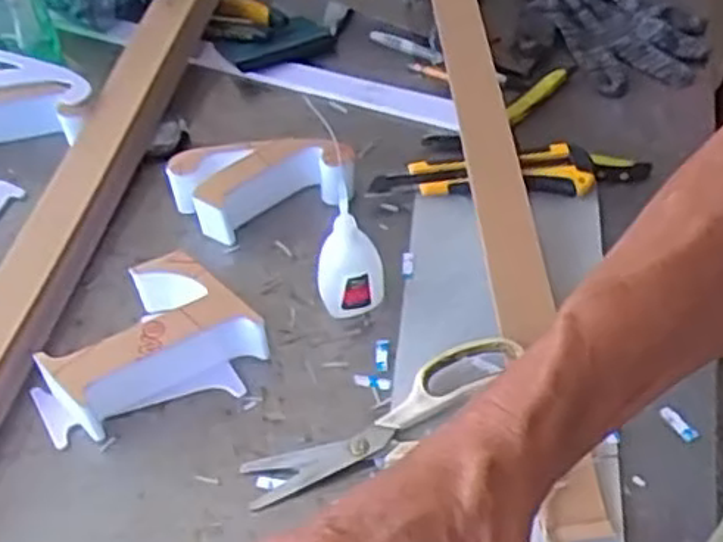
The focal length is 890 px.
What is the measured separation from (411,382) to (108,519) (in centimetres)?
20.4

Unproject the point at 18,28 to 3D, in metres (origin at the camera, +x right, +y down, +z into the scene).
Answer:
(-0.295, -0.208, 0.763)

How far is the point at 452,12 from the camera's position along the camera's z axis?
0.813 meters

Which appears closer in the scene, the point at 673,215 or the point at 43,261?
the point at 673,215

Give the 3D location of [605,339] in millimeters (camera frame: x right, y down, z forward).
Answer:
(85, 24, 314)

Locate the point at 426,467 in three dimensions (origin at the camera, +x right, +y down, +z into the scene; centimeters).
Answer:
(2.1, 6.3, 28.5)

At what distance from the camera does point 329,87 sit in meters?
0.780

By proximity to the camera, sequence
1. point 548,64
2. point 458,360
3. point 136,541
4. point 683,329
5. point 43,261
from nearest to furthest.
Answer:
point 683,329 < point 136,541 < point 458,360 < point 43,261 < point 548,64

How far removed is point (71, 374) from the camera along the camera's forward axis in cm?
54.0

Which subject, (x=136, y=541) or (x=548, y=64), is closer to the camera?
(x=136, y=541)

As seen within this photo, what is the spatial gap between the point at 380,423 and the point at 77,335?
22.6 centimetres

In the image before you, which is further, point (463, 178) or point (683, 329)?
point (463, 178)

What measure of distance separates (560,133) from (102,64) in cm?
45.6

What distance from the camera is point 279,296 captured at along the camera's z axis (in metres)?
0.639

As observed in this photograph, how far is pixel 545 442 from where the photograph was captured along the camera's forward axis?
294 mm

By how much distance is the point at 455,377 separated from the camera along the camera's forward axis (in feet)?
1.890

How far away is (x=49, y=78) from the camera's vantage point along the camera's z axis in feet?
2.418

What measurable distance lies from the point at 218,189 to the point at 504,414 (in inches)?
15.95

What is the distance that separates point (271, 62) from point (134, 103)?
136 millimetres

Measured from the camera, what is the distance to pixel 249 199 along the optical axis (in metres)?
0.672

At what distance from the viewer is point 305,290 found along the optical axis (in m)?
0.641

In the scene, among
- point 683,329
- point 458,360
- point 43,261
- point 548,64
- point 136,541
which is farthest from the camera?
point 548,64

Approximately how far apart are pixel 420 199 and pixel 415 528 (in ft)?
1.421
